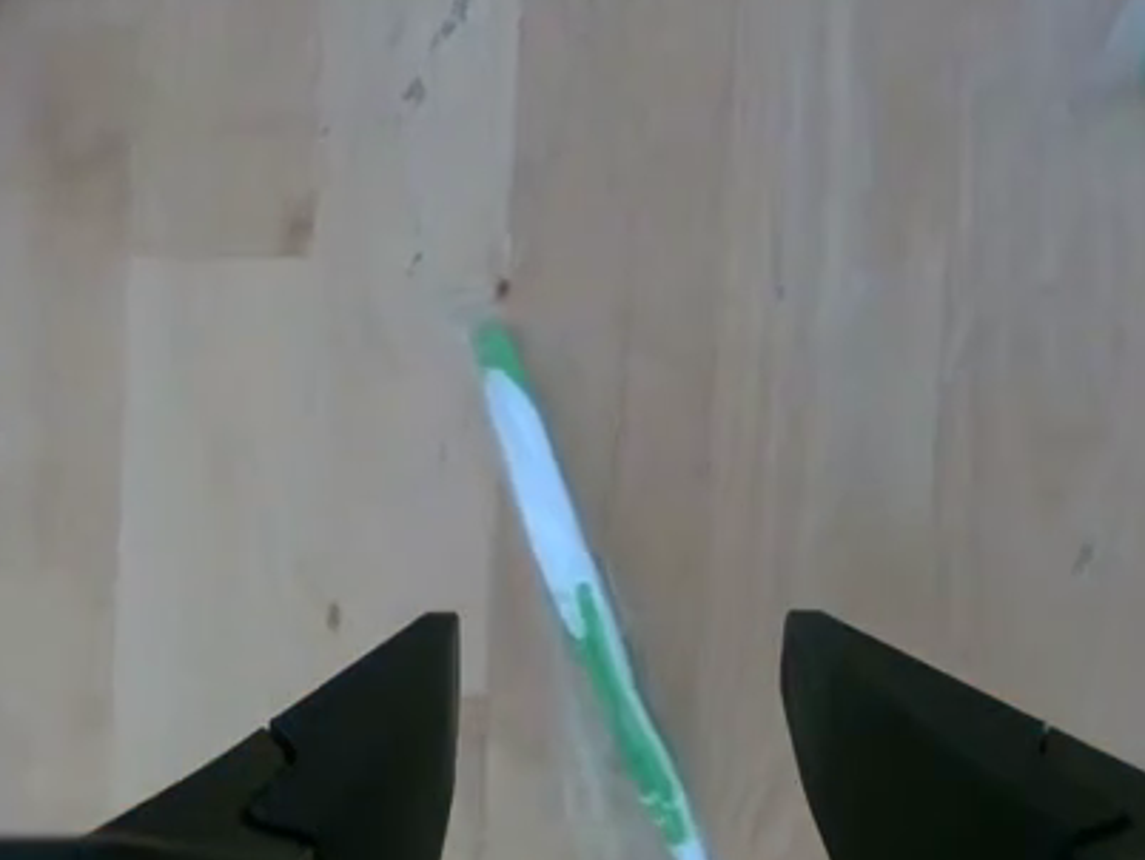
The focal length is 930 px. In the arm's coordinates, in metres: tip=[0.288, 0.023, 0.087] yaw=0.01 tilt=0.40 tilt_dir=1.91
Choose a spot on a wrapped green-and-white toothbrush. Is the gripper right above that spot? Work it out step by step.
Wrapped green-and-white toothbrush: pixel (582, 602)
Going straight down, the gripper lands at: (637, 582)
Offset right in the picture ≈ -0.012 m
Offset up in the picture ≈ -0.004 m
Picture right, in the arm's axes = (cos(yaw), sin(yaw)) = (cos(0.01), sin(0.01)) = (1.000, 0.010)
Picture up, in the arm's axes = (-sin(yaw), cos(yaw)) = (-0.010, 1.000)
Move = offset right · picture right + offset up · picture up = -0.012 · (1.000, 0.010) + (-0.004) · (-0.010, 1.000) = (-0.012, -0.004) m
Target = tip + move = (0.288, 0.023) + (-0.012, -0.004) = (0.276, 0.019) m
Distance to move = √((-0.012)² + (-0.004)²) = 0.013 m
Lined up (within 0.02 m)? 0.013 < 0.02, so yes
